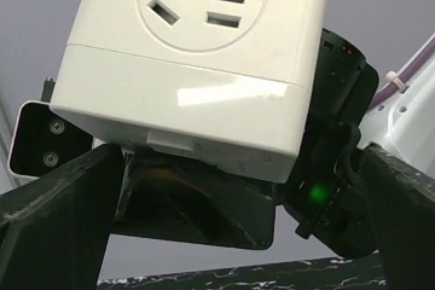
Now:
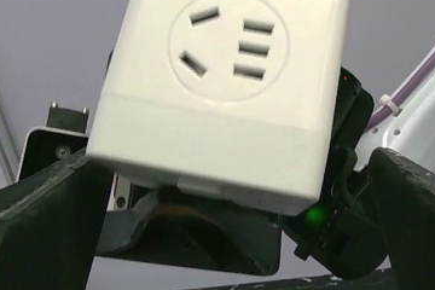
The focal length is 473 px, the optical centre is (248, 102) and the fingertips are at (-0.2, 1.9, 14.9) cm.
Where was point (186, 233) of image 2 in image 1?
[174, 205]
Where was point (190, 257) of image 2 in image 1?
[181, 231]
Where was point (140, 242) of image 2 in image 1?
[128, 213]
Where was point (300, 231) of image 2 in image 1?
[302, 209]
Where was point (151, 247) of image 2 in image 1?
[142, 221]
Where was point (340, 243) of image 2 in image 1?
[343, 222]
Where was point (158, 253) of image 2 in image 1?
[150, 227]
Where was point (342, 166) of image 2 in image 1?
[346, 142]
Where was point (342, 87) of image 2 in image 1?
[345, 59]
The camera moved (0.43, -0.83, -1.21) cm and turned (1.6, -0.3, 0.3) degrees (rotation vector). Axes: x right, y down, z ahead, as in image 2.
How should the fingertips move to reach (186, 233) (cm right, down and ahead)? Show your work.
Match in image 1: (174, 205)
Lens distortion: small
Corrected for the turn = (174, 205) rotated by (-1.6, 0.3, -0.3) degrees = (177, 219)
Parallax in y = 219 - 233 = -14 px
Pixels from centre = 219 - 102 = 117 px
Depth = (focal length × move down - pixels from centre × move ahead) / parallax = (473 × (-0.83) - 117 × (-1.21)) / (-14) = (-392.59 - (-141.57)) / (-14) = -251.02 / (-14) = 17.9 cm
Right of the camera = (x - centre x) × depth / focal length = (186 - 248) × 17.9 / 473 = -2.3 cm
Down from the camera = (y - centre y) × depth / focal length = (233 - 102) × 17.9 / 473 = 5.0 cm
From the fingertips = (right, down, depth) - fingertips = (-2.3, 5.0, 17.9) - (-0.2, 1.9, 14.9) = (-2.1, 3.1, 3.0) cm
Is that point where the fingertips would close? no
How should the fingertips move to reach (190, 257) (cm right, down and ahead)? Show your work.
Match in image 1: (181, 231)
Lens distortion: small
Corrected for the turn = (181, 231) rotated by (-1.6, 0.3, -0.3) degrees = (184, 246)
Parallax in y = 246 - 257 = -11 px
Pixels from centre = 246 - 102 = 144 px
Depth = (focal length × move down - pixels from centre × move ahead) / parallax = (473 × (-0.83) - 144 × (-1.21)) / (-11) = (-392.59 - (-174.24)) / (-11) = -218.35 / (-11) = 19.8 cm
Right of the camera = (x - centre x) × depth / focal length = (190 - 248) × 19.8 / 473 = -2.4 cm
Down from the camera = (y - centre y) × depth / focal length = (257 - 102) × 19.8 / 473 = 6.5 cm
From the fingertips = (right, down, depth) - fingertips = (-2.4, 6.5, 19.8) - (-0.2, 1.9, 14.9) = (-2.2, 4.6, 4.9) cm
Is that point where the fingertips would close? no
